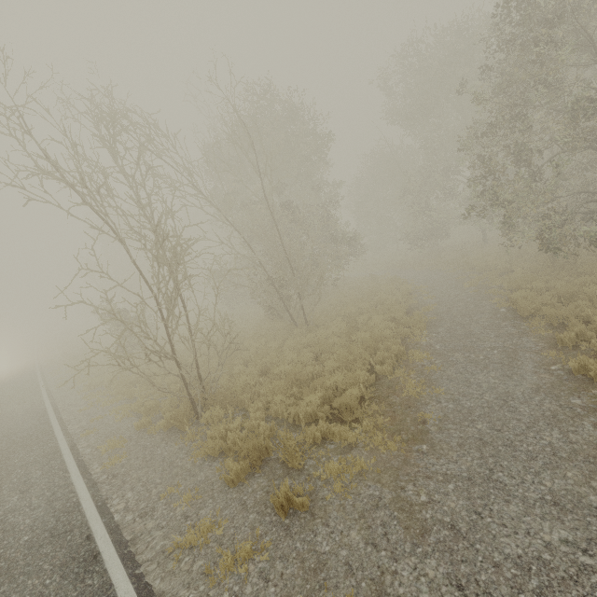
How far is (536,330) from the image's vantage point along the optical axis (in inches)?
339

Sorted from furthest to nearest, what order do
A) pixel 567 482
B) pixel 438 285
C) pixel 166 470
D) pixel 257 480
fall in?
pixel 438 285 → pixel 166 470 → pixel 257 480 → pixel 567 482

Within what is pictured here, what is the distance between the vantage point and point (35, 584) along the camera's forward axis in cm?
430

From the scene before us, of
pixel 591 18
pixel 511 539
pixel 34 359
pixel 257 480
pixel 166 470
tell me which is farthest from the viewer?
pixel 34 359

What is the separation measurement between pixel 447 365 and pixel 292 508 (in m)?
5.55

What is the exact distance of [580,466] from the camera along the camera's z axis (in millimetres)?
4320

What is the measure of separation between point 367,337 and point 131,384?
9858mm

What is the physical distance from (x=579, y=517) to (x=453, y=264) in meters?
19.9

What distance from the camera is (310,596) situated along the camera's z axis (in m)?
3.45

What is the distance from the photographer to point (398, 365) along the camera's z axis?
8.80m

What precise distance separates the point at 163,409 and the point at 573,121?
52.2ft

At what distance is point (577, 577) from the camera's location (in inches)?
118

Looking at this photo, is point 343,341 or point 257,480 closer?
point 257,480

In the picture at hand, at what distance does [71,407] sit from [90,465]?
6.33 metres

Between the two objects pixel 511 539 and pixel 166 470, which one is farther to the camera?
pixel 166 470

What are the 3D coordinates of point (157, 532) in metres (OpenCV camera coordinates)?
(-2.32, 3.84, 4.91)

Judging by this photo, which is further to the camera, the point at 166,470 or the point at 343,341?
the point at 343,341

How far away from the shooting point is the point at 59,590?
4.14 m

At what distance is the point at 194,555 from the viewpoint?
4332 mm

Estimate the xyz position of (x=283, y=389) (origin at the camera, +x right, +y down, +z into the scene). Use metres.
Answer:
(-0.41, 2.44, 8.02)

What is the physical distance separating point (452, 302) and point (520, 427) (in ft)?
28.2

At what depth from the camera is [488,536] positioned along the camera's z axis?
11.7 feet

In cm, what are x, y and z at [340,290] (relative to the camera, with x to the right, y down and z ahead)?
(284, -53, 1998)
